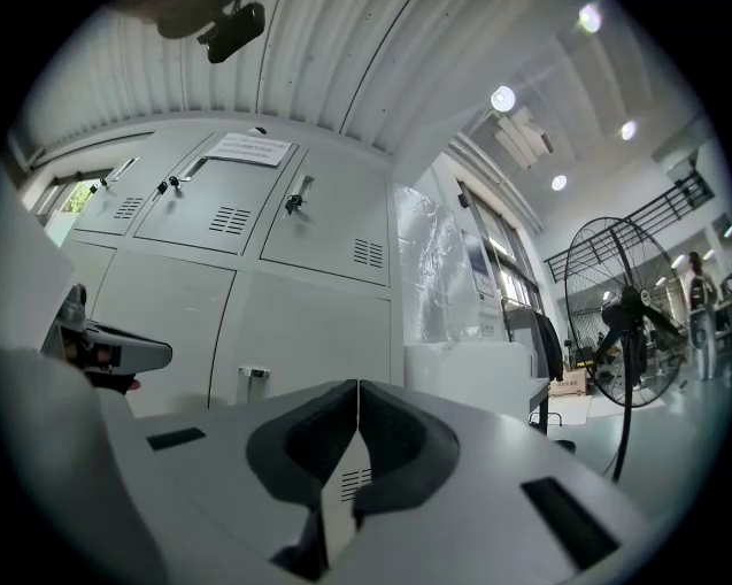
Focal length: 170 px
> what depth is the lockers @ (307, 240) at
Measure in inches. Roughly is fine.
Approximately 13 in.
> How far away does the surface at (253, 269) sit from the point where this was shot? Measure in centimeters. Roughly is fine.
About 26 cm from the camera.
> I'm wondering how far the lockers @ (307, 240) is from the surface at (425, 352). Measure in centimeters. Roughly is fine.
Estimated: 32 cm.
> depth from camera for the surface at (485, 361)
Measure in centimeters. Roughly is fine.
About 39 cm.
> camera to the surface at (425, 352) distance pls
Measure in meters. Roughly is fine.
Maybe 0.33 m.
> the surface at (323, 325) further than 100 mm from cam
Yes
